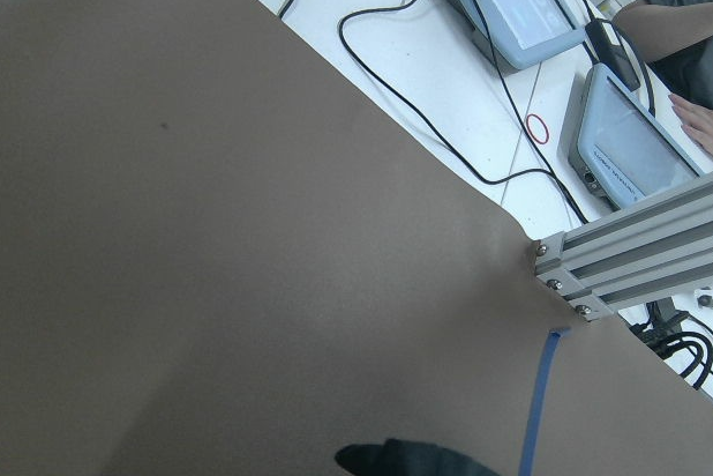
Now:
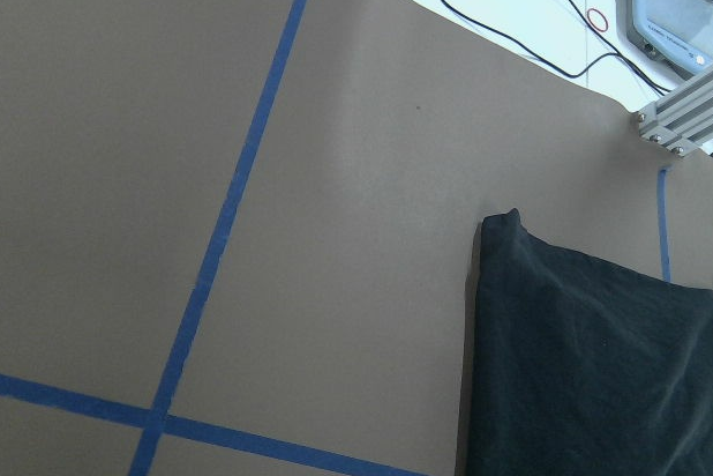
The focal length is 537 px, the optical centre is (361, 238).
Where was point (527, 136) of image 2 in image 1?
[355, 228]
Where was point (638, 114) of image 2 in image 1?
[539, 245]
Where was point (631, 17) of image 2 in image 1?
[577, 138]
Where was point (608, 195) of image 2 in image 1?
[461, 352]
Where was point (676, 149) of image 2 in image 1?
[581, 308]
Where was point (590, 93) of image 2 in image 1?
[479, 196]
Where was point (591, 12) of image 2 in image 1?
[532, 117]
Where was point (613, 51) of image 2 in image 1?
[546, 168]
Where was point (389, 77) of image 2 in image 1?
[132, 67]
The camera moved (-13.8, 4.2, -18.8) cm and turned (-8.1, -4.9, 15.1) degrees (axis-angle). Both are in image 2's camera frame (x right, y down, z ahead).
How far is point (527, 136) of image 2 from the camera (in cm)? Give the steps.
Same point in image 1: (355, 228)
Lens distortion: small
With the camera's turn undone = (355, 228) rotated by (8.1, 4.9, -15.1) degrees = (388, 148)
Shift in x = 388 - 527 = -139 px
Pixels from centre = 388 - 361 = 27 px
Depth = (focal length · move right - pixels from centre · move ahead) / shift = (537 · (-13.8) - 27 · (-18.8)) / (-139) = (-7410.6 - (-507.6)) / (-139) = -6903 / (-139) = 49.7 cm
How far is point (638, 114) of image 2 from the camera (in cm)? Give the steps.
Same point in image 1: (539, 245)
Lens distortion: small
With the camera's turn undone = (539, 245) rotated by (8.1, 4.9, -15.1) degrees = (579, 113)
Shift in x = 579 - 638 = -59 px
Pixels from centre = 579 - 361 = 218 px
Depth = (focal length · move right - pixels from centre · move ahead) / shift = (537 · (-13.8) - 218 · (-18.8)) / (-59) = (-7410.6 - (-4098.4)) / (-59) = -3312.2 / (-59) = 56.1 cm
